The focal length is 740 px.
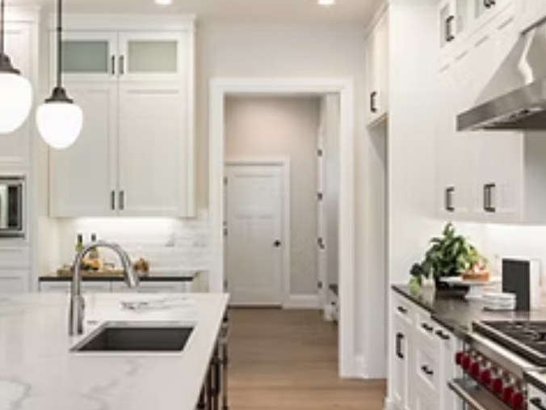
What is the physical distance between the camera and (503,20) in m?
3.48

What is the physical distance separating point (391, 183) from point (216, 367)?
2124mm

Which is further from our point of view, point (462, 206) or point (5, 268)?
point (5, 268)

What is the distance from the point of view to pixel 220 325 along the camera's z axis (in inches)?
131

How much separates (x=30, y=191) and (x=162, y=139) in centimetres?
104

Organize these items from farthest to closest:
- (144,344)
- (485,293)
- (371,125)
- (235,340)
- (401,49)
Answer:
(235,340)
(371,125)
(401,49)
(485,293)
(144,344)

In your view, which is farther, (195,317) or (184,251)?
(184,251)

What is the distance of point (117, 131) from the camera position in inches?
222

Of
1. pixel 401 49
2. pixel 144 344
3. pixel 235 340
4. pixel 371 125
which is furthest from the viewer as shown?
pixel 235 340

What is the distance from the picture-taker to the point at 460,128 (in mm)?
3149

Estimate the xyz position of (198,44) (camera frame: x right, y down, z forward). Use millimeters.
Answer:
(-602, -1291, 6023)

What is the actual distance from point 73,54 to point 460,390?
4.00m

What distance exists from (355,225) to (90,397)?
418 cm

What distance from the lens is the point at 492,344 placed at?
8.79 feet

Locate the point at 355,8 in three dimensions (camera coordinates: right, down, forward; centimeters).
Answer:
(61, -145, 553)

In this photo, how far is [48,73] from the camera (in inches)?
223

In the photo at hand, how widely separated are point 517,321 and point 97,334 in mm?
1748

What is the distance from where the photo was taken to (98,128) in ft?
18.5

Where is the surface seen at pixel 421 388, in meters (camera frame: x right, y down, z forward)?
(0.80, 0.99, 3.98)

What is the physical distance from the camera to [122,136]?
5655 mm

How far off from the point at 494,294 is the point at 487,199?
0.51 meters

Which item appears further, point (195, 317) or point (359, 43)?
point (359, 43)

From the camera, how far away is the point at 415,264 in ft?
15.6
